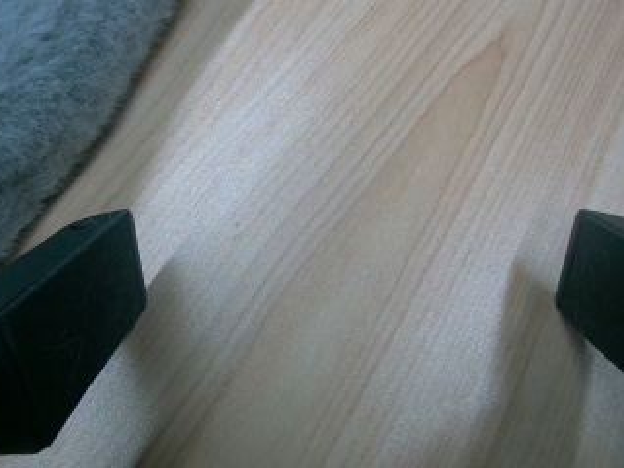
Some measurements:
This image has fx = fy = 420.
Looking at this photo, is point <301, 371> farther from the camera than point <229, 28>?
nope

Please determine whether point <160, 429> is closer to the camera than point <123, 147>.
yep

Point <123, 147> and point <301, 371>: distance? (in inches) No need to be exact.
3

